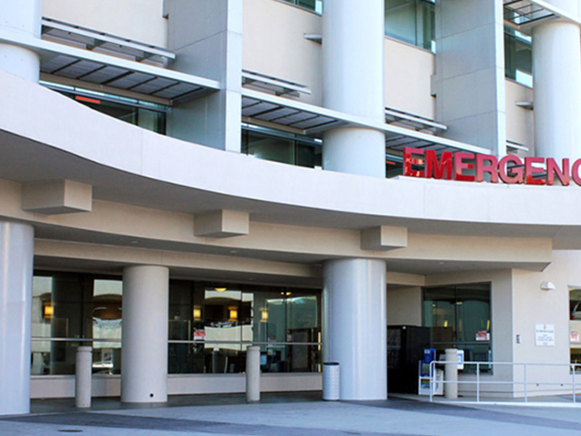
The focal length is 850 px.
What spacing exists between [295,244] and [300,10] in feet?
26.4

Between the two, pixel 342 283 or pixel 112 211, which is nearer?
pixel 112 211

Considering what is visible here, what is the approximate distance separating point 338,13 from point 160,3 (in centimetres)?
533

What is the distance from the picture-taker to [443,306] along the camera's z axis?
28.6 meters

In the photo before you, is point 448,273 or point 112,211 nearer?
point 112,211

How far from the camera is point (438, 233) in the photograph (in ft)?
77.2

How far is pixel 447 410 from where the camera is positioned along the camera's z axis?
20.7m

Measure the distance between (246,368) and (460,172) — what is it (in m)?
8.44

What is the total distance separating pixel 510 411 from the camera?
20.6 meters

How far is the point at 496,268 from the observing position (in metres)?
26.4

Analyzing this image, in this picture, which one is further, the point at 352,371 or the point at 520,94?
the point at 520,94

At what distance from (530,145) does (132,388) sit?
18754 mm

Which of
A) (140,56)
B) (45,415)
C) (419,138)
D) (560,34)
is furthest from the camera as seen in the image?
(560,34)

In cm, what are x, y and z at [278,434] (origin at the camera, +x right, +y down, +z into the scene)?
(-20, 372, 1466)

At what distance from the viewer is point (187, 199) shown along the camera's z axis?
1835 cm

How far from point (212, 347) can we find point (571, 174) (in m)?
12.8

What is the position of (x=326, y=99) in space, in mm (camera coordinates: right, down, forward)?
(1084, -3528, 25459)

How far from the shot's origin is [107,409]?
1990 centimetres

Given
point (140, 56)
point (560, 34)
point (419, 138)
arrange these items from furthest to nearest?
point (560, 34), point (419, 138), point (140, 56)

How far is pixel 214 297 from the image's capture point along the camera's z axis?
28688mm

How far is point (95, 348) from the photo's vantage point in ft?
85.1

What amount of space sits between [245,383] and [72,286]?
20.0 ft

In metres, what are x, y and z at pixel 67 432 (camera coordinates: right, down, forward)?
(-3.69, 3.54, 14.24)
